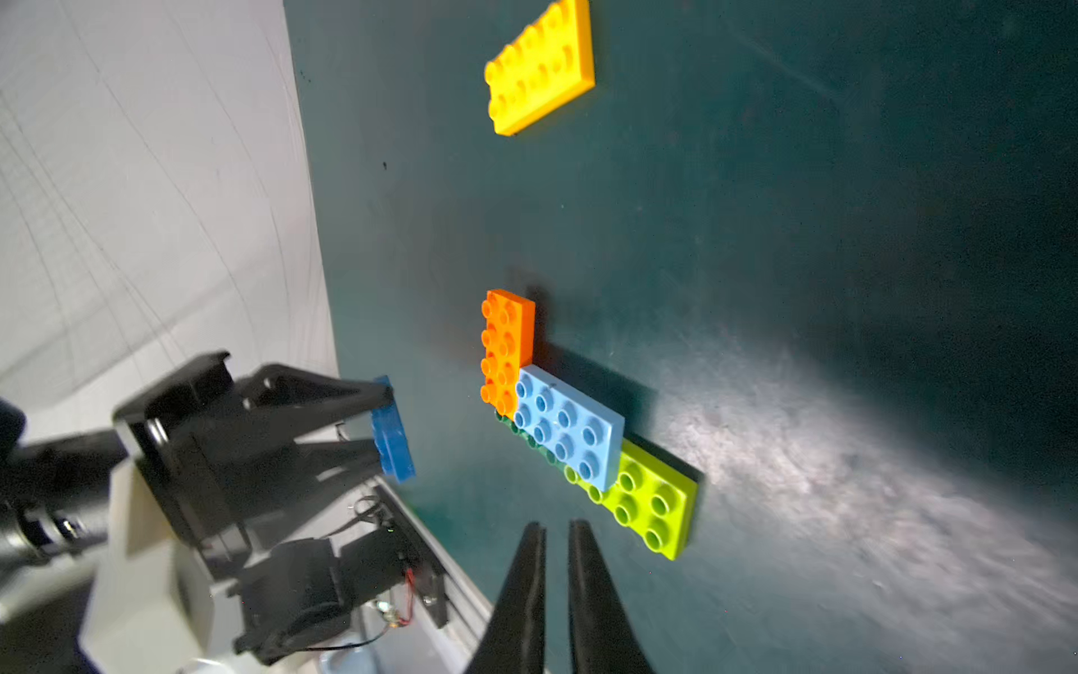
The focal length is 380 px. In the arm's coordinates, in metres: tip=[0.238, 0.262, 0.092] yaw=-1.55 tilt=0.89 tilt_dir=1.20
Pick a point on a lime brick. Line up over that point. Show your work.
Lime brick: at (654, 507)
Going straight down, the gripper lands at: (704, 447)
Gap right in the image ~ -0.014 m
Gap up in the image ~ -0.026 m
Image right, in the arm's axes = (cos(yaw), sin(yaw)) = (cos(-1.55), sin(-1.55)) = (0.021, -1.000)
Image up, in the arm's axes = (-sin(yaw), cos(yaw)) = (1.000, 0.021)
Move = gap right * image right + gap up * image up = -0.014 * (0.021, -1.000) + (-0.026) * (1.000, 0.021) = (-0.026, 0.013) m
Goal = tip + move = (0.238, 0.262) + (-0.026, 0.013) = (0.212, 0.275) m
Distance to move = sqrt((-0.026)**2 + 0.013**2) = 0.029 m
Lined up before moving (within 0.02 m)? 0.029 >= 0.02, so no
